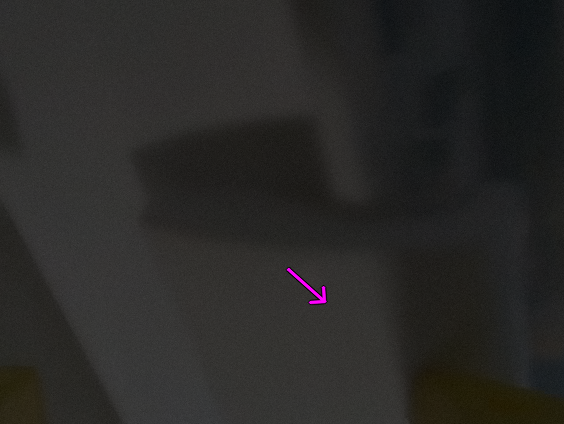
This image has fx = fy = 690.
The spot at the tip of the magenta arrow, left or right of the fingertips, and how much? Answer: 1.2 cm to the right
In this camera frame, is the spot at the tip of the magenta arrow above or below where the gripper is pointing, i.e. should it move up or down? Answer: Up
